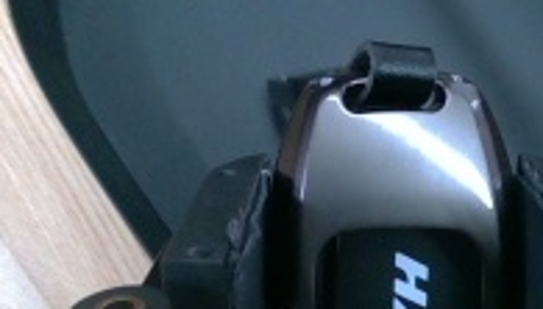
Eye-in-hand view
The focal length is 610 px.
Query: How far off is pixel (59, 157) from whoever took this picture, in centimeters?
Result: 17 centimeters
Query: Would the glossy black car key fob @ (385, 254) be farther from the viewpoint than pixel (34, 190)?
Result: no
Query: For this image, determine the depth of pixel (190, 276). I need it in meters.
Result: 0.07 meters
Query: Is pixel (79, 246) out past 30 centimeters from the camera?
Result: no
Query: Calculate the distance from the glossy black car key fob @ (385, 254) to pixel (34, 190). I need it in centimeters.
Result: 11 centimeters
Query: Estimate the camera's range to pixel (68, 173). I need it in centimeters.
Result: 16 centimeters
